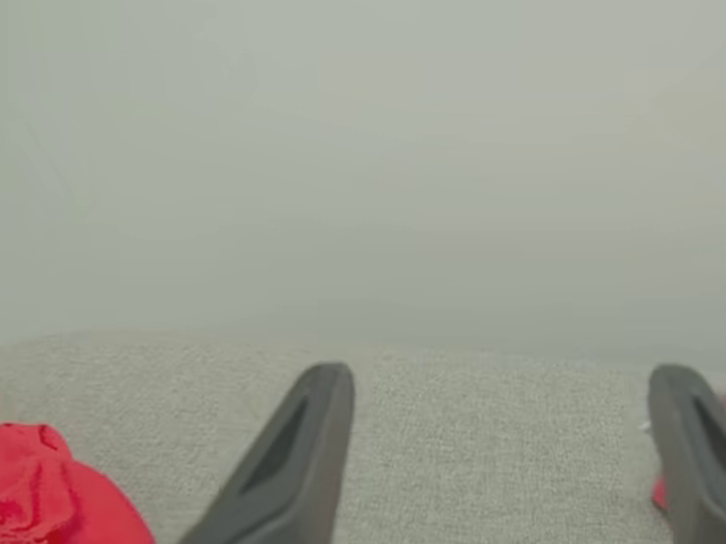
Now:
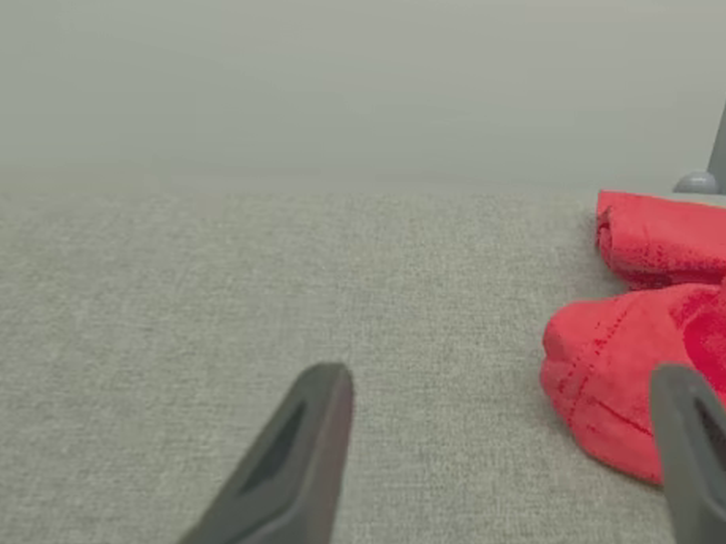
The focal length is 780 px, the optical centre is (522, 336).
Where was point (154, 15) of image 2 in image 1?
[351, 210]
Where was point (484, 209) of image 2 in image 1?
[632, 384]
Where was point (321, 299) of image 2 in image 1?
[511, 450]
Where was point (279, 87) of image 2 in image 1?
[443, 270]
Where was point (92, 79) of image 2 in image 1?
[293, 258]
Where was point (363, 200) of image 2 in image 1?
[533, 372]
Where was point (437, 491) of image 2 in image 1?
out of view
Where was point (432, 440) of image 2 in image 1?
out of view
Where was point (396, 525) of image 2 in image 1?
out of view
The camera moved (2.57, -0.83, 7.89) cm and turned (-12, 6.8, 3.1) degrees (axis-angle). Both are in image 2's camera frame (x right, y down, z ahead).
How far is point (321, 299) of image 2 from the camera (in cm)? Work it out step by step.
Match in image 1: (511, 450)
Lens distortion: small
Corrected for the turn = (511, 450) rotated by (12, -6.8, -3.1) degrees = (420, 289)
Parallax in x = 420 - 321 = 99 px
Pixels from centre = 420 - 522 = -102 px
Depth = (focal length * move right - pixels from centre * move ahead) / parallax = (780 * 2.57 - (-102) * 7.89) / 99 = (2004.6 - (-804.78)) / 99 = 2809.38 / 99 = 28.4 cm
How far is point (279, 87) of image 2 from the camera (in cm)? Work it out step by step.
Match in image 1: (443, 270)
Lens distortion: small
Corrected for the turn = (443, 270) rotated by (12, -6.8, -3.1) degrees = (334, 104)
Parallax in x = 334 - 279 = 55 px
Pixels from centre = 334 - 522 = -188 px
Depth = (focal length * move right - pixels from centre * move ahead) / parallax = (780 * 2.57 - (-188) * 7.89) / 55 = (2004.6 - (-1483.32)) / 55 = 3487.92 / 55 = 63.4 cm
